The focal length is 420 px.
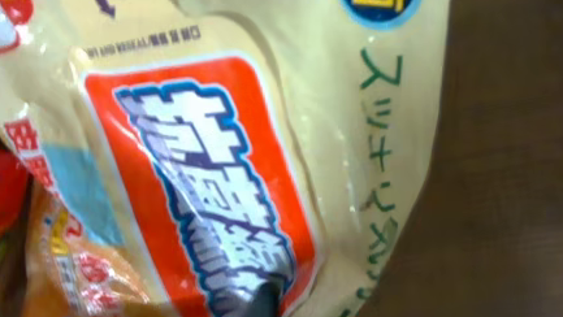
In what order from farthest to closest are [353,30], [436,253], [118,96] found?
[436,253] > [118,96] > [353,30]

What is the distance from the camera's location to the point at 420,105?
67mm

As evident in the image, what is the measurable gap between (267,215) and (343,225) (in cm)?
1.5

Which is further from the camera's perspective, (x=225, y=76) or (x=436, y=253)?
(x=436, y=253)

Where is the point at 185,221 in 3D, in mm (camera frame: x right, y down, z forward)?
(-21, 14, 95)

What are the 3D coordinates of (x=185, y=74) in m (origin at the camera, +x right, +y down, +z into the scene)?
(-0.016, -0.014, 0.071)

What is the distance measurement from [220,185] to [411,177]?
3.5 cm

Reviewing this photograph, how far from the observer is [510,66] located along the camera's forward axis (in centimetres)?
9.1

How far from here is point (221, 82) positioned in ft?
0.226

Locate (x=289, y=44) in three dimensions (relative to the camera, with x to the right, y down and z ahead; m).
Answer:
(0.001, -0.017, 0.063)

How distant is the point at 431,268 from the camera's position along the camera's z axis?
105 mm

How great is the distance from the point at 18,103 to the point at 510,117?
0.360 ft

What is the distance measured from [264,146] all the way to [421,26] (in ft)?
0.102

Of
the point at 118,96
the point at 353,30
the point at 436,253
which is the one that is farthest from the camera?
the point at 436,253

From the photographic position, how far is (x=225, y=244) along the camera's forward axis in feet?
0.301

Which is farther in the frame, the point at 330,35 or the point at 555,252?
the point at 555,252

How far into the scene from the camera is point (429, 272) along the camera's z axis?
0.347 feet

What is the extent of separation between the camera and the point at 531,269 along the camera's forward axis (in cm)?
9.7

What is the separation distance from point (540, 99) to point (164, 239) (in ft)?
0.296

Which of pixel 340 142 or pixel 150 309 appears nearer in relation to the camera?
pixel 340 142

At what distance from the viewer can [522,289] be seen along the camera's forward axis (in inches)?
3.89

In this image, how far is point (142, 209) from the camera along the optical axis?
9.7cm

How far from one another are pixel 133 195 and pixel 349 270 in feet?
0.168
